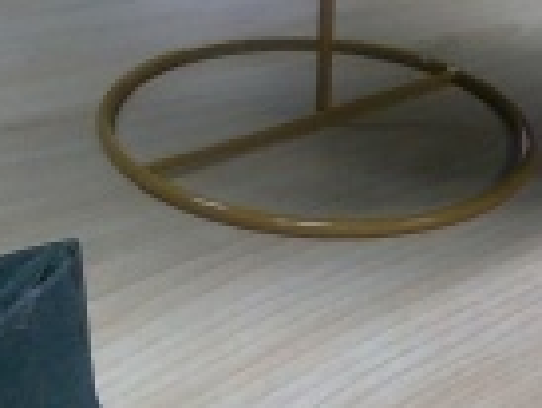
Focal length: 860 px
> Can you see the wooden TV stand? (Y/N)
N
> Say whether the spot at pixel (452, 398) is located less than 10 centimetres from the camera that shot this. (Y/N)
N
